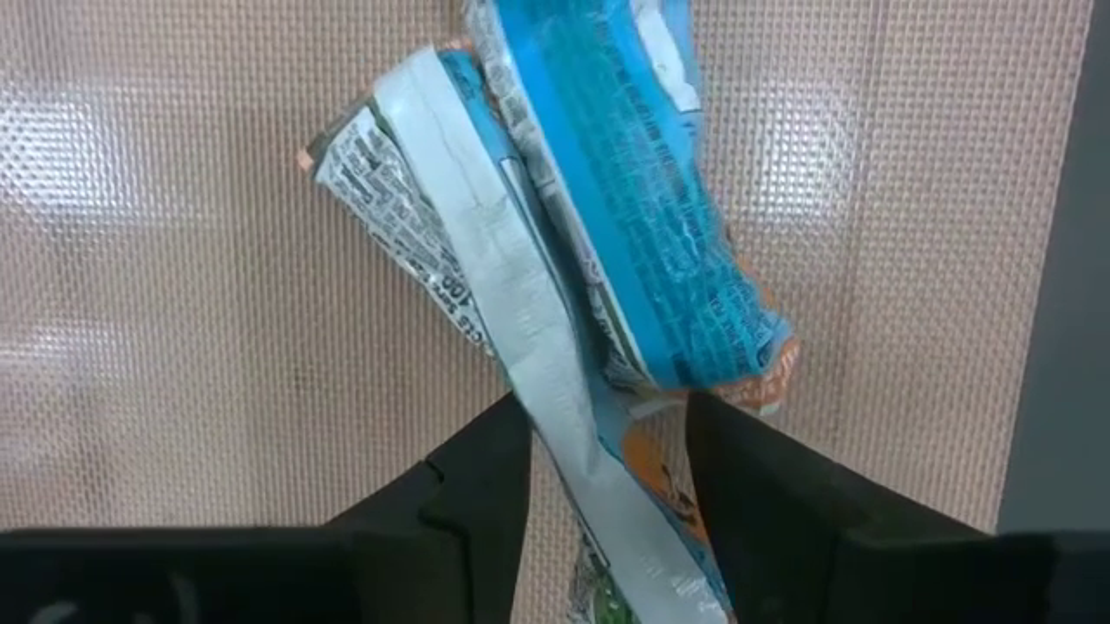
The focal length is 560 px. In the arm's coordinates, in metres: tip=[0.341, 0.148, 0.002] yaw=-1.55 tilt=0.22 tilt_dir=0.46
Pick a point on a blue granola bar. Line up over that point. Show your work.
Blue granola bar: pixel (652, 208)
Where the gripper would land: (610, 409)
Offset right in the image ≈ 0.007 m
Offset up in the image ≈ 0.039 m
Image right, in the arm's axes = (cos(yaw), sin(yaw)) = (cos(-1.55), sin(-1.55)) = (0.021, -1.000)
Image up, in the arm's axes = (-sin(yaw), cos(yaw)) = (1.000, 0.021)
Move = offset right * image right + offset up * image up = 0.007 * (0.021, -1.000) + 0.039 * (1.000, 0.021) = (0.039, -0.006) m
New position = tip + move = (0.341, 0.148) + (0.039, -0.006) = (0.380, 0.142) m
Distance to move = sqrt(0.039^2 + (-0.006)^2) = 0.039 m
Lined up to begin with (within 0.02 m)? 0.039 >= 0.02, so no
